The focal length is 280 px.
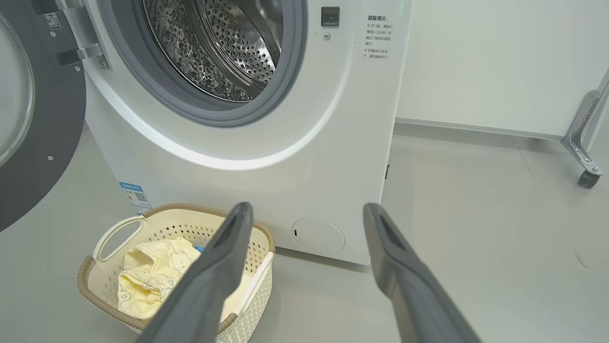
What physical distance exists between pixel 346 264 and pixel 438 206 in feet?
1.143

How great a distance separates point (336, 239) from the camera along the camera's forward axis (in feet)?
1.862

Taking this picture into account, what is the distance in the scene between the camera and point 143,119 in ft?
1.811

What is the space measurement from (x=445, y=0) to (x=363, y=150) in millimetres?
694

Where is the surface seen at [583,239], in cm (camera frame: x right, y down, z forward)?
(70.0, 16.8, 68.0)

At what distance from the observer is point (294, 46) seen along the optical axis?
16.08 inches

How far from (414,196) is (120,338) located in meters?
0.798

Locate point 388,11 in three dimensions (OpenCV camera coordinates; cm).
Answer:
(9.6, -18.2, 34.6)

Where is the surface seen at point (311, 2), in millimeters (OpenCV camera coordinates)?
(8, -212, 379)

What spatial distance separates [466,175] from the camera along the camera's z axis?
0.920 meters

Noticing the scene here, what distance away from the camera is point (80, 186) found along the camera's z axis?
0.899 m

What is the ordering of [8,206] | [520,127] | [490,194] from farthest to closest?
[520,127]
[490,194]
[8,206]

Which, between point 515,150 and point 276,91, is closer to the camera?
point 276,91

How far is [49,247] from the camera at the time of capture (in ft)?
2.211

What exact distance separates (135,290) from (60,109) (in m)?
0.315

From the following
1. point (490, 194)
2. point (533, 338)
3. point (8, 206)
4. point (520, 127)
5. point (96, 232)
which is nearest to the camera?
point (8, 206)

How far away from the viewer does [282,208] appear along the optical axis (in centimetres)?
55.5

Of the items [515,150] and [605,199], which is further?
[515,150]

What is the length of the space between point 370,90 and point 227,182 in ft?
1.029

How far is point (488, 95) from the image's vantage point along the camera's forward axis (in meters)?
0.959

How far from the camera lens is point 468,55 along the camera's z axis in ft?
3.015

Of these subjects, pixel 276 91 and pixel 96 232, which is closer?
pixel 276 91

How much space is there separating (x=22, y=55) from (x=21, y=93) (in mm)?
52
